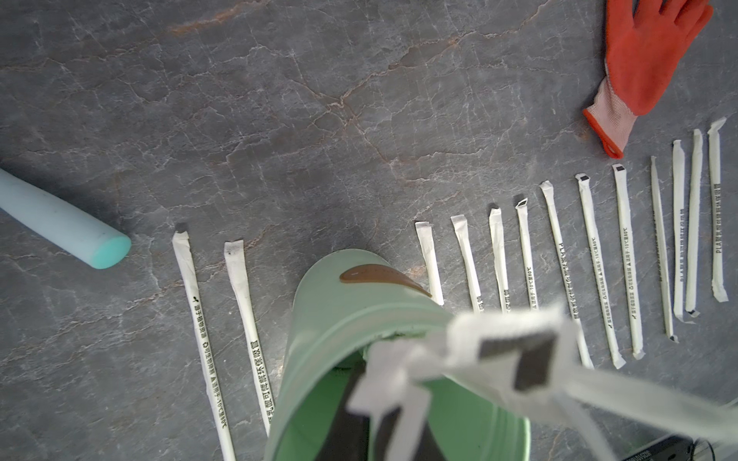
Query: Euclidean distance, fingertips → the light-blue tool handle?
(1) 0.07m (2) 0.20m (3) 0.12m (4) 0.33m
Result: 2
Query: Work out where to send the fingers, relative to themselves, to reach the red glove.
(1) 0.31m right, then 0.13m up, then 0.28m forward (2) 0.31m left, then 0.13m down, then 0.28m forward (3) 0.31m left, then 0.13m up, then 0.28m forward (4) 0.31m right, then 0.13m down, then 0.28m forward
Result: 1
